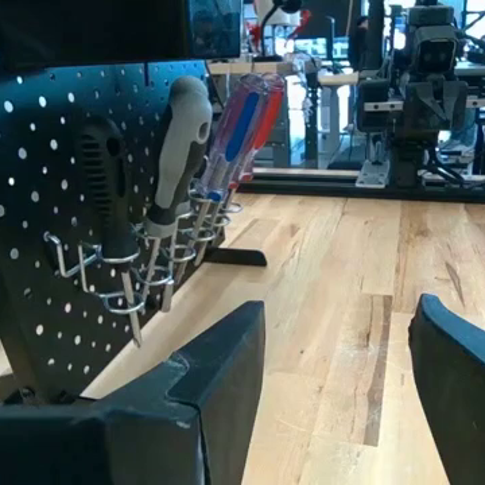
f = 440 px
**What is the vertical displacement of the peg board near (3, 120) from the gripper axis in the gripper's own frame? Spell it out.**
up: four centimetres

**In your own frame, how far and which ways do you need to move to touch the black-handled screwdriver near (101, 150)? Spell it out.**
left: twelve centimetres; up: two centimetres; forward: fourteen centimetres

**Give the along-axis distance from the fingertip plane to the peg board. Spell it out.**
thirteen centimetres

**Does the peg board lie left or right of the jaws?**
left

